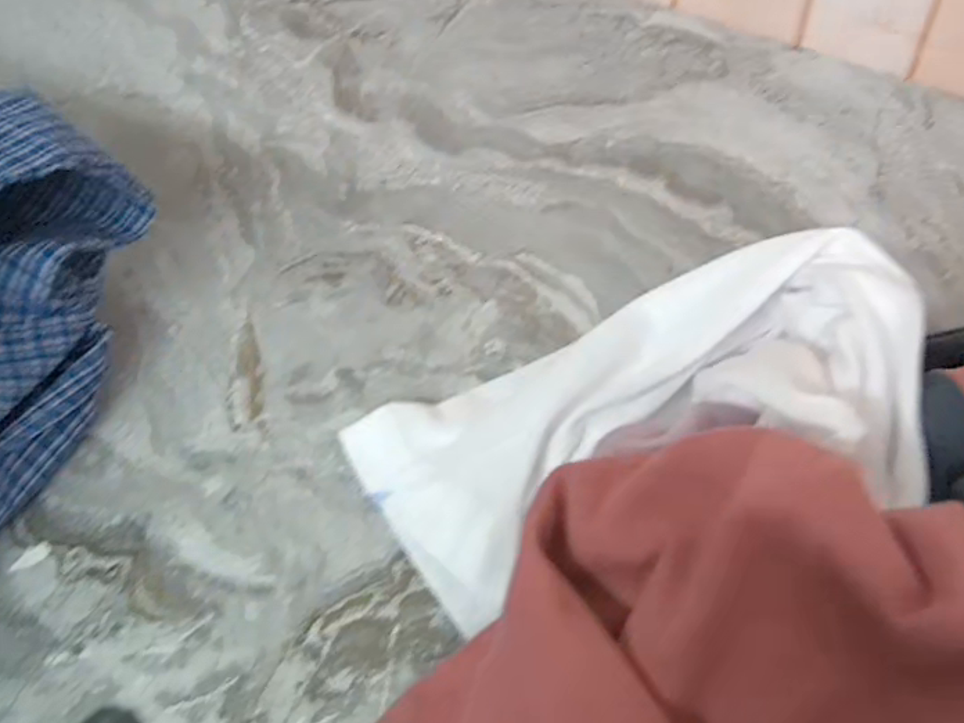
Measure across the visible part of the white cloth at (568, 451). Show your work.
Physical span ≈ 19.9 cm
Endpoints: (378, 507), (922, 348)
Span in pixels = sqrt((922 - 378)^2 + (507 - 348)^2) = 567 px
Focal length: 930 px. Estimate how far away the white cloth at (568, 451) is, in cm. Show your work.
Distance = focal length * physical span / span in pixels = 930 * 19.9 / 567 = 32.6 cm
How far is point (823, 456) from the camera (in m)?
0.224
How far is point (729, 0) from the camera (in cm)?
53.6
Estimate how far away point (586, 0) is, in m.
0.524
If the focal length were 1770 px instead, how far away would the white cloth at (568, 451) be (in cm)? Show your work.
Distance = focal length * physical span / span in pixels = 1770 * 19.9 / 567 = 62.1 cm
